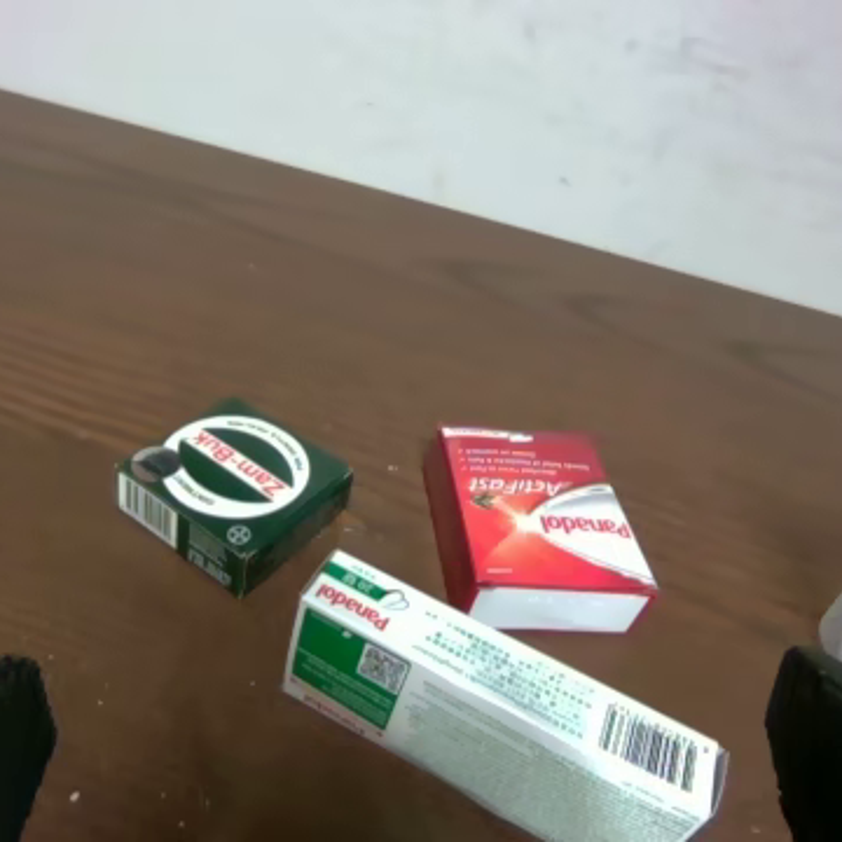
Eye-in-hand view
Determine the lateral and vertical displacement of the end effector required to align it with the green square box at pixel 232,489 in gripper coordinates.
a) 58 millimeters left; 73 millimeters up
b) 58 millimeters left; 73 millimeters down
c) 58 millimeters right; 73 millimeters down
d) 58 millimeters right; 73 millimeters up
b
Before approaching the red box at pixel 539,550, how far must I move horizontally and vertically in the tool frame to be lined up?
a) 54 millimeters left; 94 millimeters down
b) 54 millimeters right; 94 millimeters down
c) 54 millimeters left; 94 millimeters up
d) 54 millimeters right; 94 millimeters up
b
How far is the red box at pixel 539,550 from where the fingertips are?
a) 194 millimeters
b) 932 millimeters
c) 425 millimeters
a
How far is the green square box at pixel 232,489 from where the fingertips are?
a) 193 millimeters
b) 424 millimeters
a
